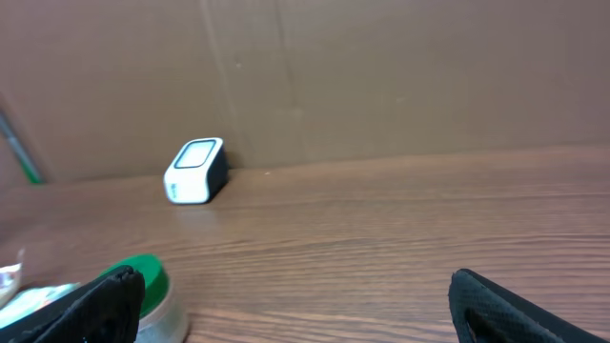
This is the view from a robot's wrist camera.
Q1. Along the line the hand is pointing, how far ahead of the fingertips does the green cap at (145, 263) lie, in inches? No need to be exact. Reply in plain English.
A1. The forward offset of the green cap at (145, 263) from the gripper's fingertips along the gripper's axis is 6 inches.

Q2. Looking at the image, is the green cap at (145, 263) situated on the gripper's left or right? Reply in plain English.
A2. Aligning the TCP with the green cap at (145, 263) requires a shift to the left.

